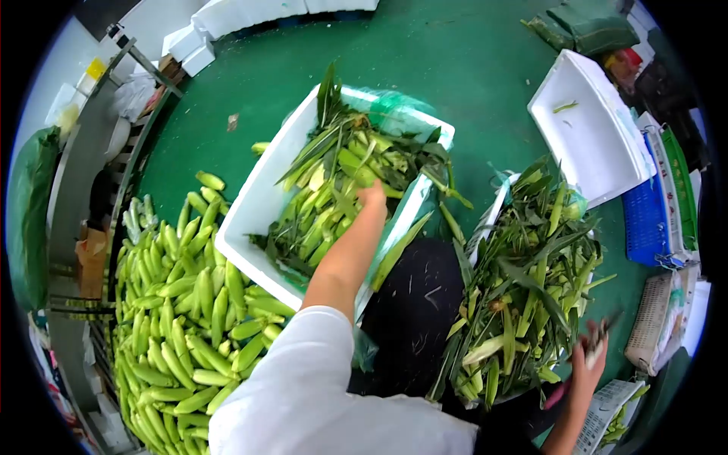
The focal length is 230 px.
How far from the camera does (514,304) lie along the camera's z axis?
0.454 meters

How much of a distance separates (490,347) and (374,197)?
1.484 ft

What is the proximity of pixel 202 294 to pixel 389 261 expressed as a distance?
76.9cm

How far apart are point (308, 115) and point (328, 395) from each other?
71.4cm

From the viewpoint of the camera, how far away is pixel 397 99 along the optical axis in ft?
1.867

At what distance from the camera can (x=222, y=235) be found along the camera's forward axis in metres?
0.569

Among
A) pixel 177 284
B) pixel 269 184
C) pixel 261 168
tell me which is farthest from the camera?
pixel 177 284

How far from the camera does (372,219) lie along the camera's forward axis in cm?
49.1

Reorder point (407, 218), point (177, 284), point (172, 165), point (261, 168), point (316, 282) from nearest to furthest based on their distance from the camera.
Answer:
point (316, 282) → point (407, 218) → point (261, 168) → point (177, 284) → point (172, 165)

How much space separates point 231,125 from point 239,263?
90.5cm

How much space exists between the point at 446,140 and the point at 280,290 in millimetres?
554

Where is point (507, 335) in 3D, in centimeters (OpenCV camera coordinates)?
(33.6, 25.5, 40.9)

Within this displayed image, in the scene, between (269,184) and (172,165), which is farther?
(172,165)

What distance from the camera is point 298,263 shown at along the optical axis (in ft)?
2.568

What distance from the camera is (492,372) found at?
41.9cm

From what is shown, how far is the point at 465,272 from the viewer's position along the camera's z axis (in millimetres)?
461

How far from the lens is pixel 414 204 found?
52.5cm

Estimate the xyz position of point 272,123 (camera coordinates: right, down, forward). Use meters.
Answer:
(-0.433, -0.494, 1.017)

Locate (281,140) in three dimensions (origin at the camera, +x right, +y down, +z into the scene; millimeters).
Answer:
(-230, -243, 625)

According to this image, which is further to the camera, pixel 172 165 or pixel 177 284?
pixel 172 165

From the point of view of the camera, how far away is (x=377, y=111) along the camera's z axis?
0.636 m

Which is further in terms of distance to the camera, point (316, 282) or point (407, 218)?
point (407, 218)

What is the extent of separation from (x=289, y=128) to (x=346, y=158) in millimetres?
209
